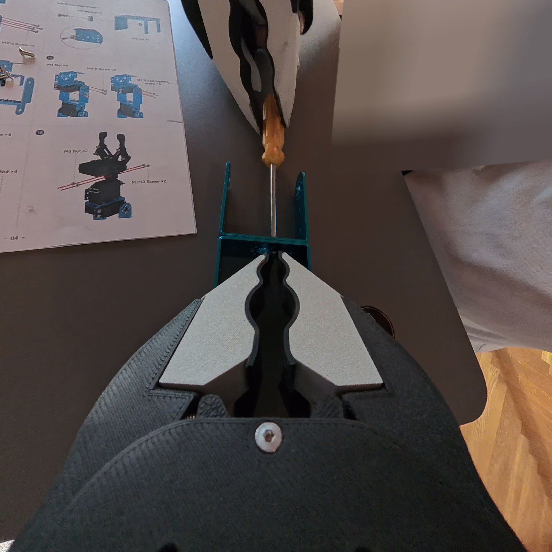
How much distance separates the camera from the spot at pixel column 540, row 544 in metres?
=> Approx. 1.144 m.
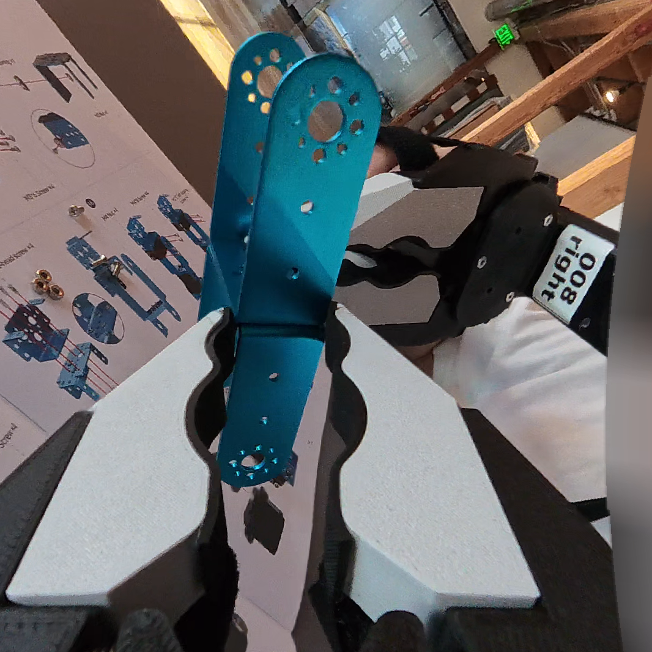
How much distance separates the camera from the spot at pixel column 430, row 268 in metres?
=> Approx. 0.241 m.
